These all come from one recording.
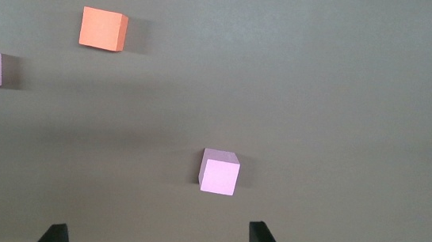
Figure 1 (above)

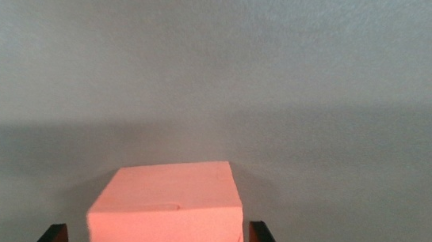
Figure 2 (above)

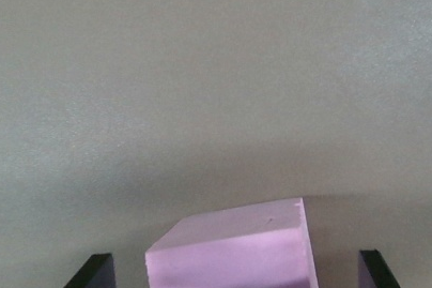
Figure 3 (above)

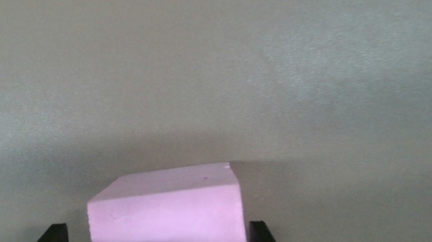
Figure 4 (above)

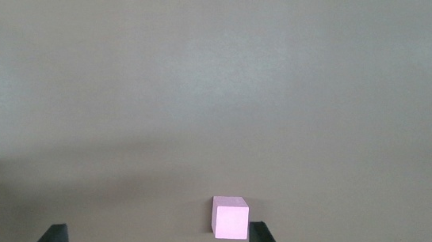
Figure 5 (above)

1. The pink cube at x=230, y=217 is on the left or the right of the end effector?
right
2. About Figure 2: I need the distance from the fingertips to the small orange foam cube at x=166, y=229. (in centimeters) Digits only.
4.7
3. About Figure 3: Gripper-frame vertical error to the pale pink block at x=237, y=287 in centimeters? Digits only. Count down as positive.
0.3
